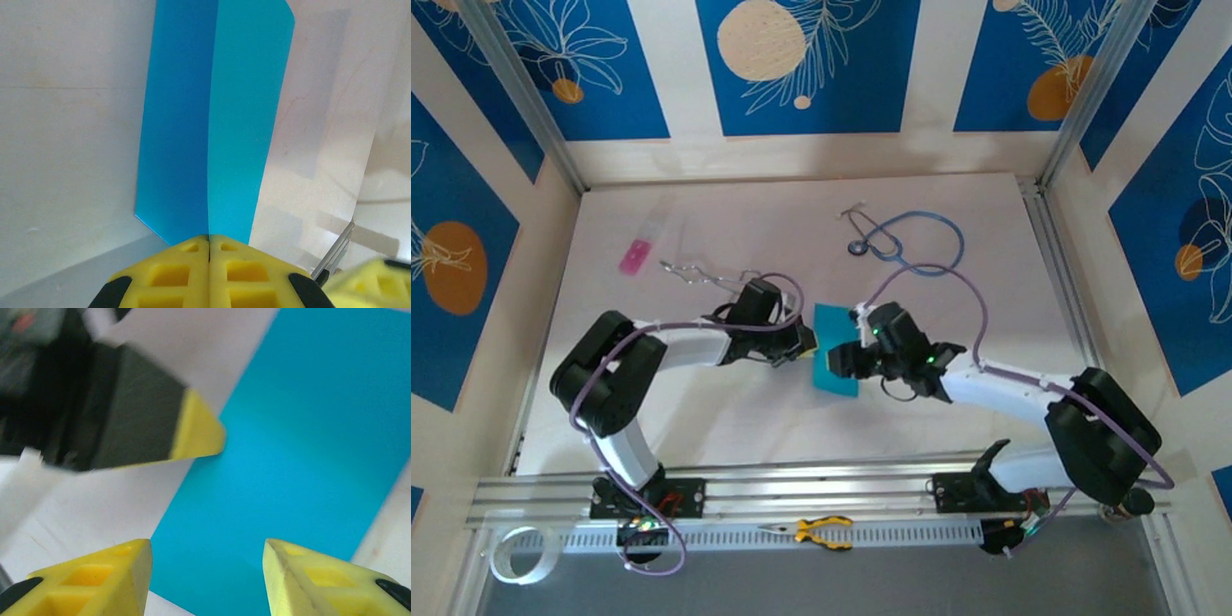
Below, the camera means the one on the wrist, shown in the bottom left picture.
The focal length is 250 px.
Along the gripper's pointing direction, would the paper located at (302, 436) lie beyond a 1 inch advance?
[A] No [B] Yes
[B]
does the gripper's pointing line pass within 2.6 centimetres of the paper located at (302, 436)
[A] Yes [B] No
[B]
